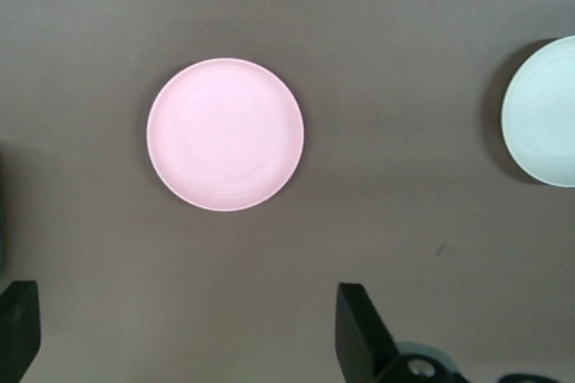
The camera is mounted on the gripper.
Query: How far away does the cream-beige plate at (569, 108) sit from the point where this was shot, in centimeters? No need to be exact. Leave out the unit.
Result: 65
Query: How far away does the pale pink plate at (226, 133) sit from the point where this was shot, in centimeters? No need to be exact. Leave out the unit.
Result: 66
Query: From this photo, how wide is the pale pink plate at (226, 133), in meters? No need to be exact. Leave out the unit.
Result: 0.20
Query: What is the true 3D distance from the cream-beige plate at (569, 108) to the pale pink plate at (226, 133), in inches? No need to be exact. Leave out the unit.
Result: 18
